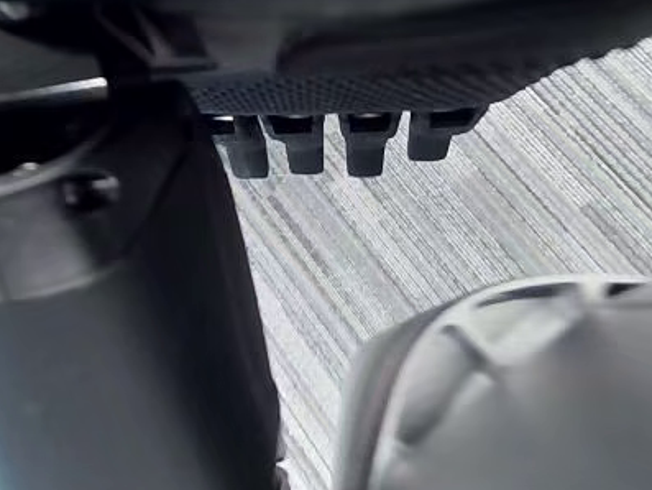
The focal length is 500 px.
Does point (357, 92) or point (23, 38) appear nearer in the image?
point (23, 38)

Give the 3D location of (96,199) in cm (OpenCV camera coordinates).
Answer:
(-2.1, -0.4, 4.5)

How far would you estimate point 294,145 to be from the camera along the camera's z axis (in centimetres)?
13.6

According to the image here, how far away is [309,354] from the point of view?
1.932 ft

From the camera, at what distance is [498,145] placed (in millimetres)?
507

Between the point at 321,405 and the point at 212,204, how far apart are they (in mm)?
555

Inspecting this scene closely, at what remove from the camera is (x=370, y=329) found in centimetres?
56.0

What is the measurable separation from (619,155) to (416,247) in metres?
0.209

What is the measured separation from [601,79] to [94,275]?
0.537 meters

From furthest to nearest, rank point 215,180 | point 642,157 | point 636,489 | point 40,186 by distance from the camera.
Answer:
1. point 642,157
2. point 636,489
3. point 215,180
4. point 40,186

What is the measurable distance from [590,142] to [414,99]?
1.561 ft

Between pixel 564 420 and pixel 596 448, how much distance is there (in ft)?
0.052

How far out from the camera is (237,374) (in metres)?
0.065

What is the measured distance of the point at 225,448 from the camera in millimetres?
62

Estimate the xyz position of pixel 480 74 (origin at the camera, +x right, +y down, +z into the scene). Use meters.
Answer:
(0.020, -0.022, 0.064)

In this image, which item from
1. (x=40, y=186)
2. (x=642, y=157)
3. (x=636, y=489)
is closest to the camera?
(x=40, y=186)

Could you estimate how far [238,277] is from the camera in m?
0.071

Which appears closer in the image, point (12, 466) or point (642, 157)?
point (12, 466)

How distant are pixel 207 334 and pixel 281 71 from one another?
33mm

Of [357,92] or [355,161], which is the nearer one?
[357,92]

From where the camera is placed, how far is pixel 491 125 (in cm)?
50.8

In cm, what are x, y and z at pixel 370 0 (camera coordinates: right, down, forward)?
(0.4, -2.5, 4.9)

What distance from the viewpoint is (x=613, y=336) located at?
0.197 m
